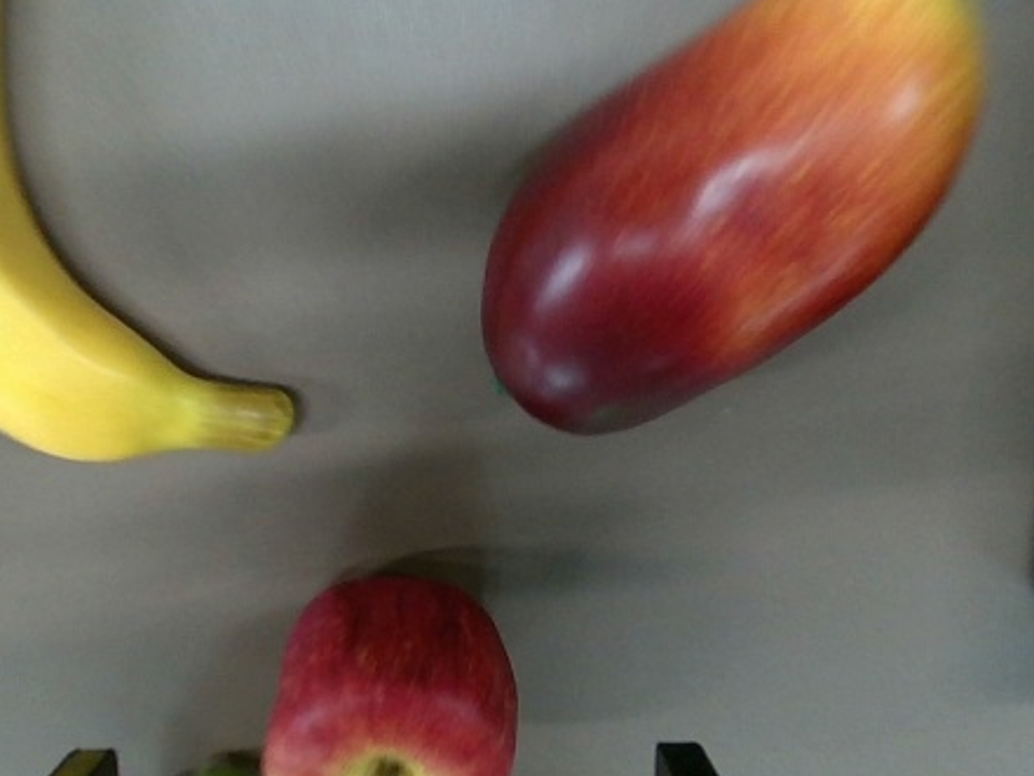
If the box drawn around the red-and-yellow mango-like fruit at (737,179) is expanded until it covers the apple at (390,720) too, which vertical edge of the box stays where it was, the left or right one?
right
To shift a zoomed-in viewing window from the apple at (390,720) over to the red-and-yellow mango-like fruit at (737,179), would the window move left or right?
right
